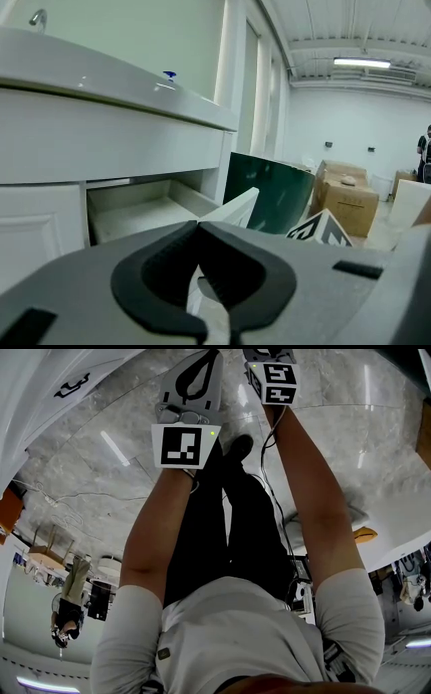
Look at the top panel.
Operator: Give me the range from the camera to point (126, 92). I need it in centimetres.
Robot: Somewhere near 13.9 centimetres.
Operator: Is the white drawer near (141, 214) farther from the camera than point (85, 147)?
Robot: Yes.
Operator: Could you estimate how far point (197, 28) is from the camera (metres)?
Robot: Estimated at 0.962 metres.
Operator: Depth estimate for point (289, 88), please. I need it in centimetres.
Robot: 390.7 centimetres from the camera.
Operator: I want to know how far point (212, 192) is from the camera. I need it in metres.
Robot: Somewhere near 0.394 metres.
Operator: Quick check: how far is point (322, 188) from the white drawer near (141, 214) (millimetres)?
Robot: About 1887 millimetres apart.
